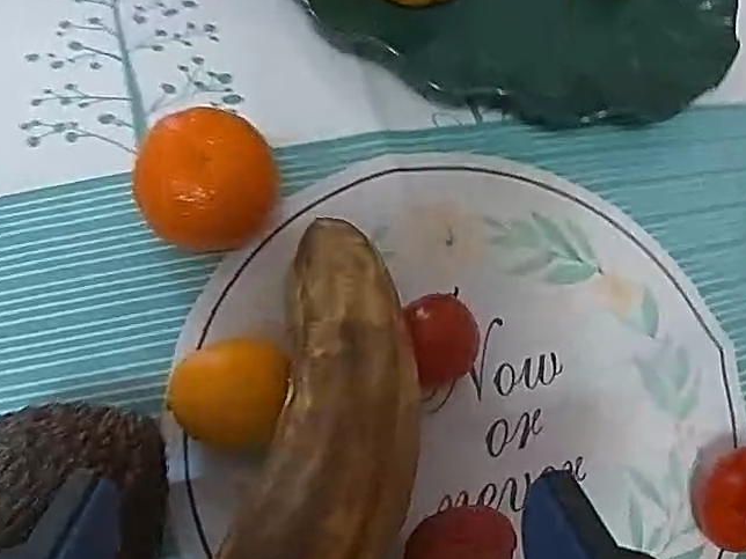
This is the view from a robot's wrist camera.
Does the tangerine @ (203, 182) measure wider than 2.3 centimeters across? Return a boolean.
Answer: True
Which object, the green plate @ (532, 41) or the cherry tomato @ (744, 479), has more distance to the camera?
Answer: green plate
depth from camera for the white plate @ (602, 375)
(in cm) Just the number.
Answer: 23.0
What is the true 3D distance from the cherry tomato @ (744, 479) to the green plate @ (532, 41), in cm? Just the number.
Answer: 19.5
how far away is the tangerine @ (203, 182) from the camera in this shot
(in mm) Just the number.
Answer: 208
